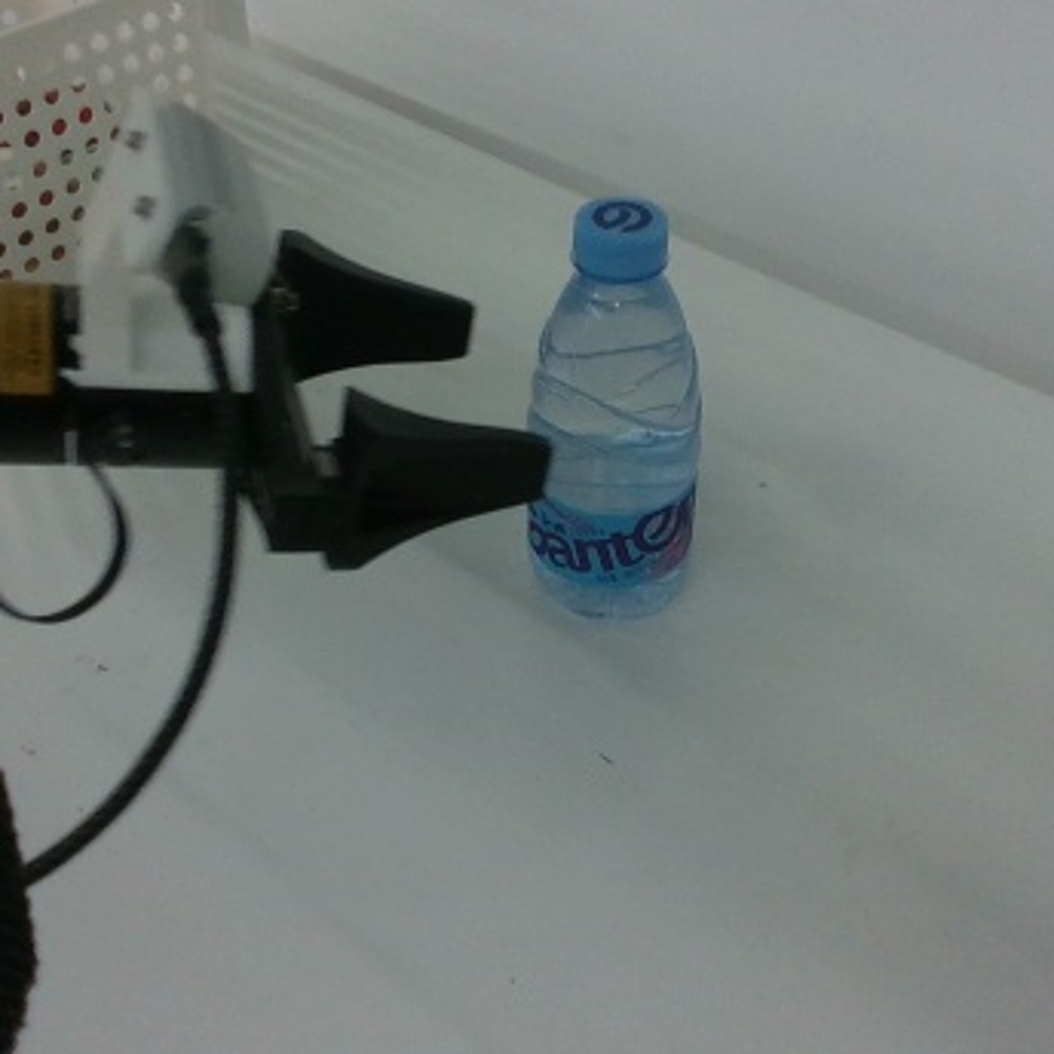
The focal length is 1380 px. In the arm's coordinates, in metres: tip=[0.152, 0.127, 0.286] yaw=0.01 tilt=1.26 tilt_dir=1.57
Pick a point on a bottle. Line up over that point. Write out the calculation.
Bottle: pixel (617, 384)
Going straight down, the gripper lands: below the image
Offset right in the image ≈ 0.032 m
Offset up in the image ≈ 0.326 m
Image right, in the arm's axes = (cos(yaw), sin(yaw)) = (cos(0.01), sin(0.01)) = (1.000, 0.010)
Image up, in the arm's axes = (-sin(yaw), cos(yaw)) = (-0.010, 1.000)
Move = offset right × image right + offset up × image up = 0.032 × (1.000, 0.010) + 0.326 × (-0.010, 1.000) = (0.029, 0.326) m
New position = tip + move = (0.152, 0.127) + (0.029, 0.326) = (0.181, 0.453) m
Distance to move = √(0.029² + 0.326²) = 0.327 m
Lined up before moving (within 0.02 m)? 0.327 ≥ 0.02, so no
